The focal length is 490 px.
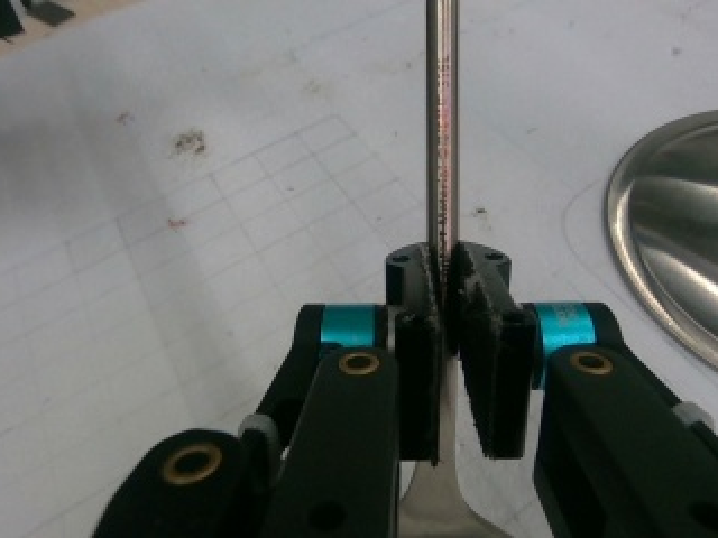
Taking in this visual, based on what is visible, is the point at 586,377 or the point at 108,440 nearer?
the point at 586,377

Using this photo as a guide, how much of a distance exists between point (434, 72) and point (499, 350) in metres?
0.053

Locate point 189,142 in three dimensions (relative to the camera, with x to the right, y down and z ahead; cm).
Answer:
(-8.9, -6.7, 26.4)

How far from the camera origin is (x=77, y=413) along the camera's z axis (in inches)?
7.22

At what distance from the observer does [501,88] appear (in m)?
0.252

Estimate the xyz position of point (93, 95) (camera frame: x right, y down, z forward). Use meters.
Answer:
(-0.159, -0.105, 0.303)

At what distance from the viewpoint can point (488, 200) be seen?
21.0 centimetres

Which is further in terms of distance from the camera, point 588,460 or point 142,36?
point 142,36

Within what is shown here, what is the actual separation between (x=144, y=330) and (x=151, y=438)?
4.5cm

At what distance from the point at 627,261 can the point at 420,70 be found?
0.517 feet

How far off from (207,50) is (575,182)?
24.0cm

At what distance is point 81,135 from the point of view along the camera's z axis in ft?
0.920

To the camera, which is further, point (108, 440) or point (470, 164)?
point (470, 164)

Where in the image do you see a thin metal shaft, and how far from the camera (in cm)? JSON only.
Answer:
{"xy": [440, 124], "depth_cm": 9.4}

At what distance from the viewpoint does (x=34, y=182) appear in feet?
0.862

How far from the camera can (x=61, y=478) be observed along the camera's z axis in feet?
0.559

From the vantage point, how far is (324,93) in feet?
0.889

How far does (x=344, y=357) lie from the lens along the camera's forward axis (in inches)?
2.81
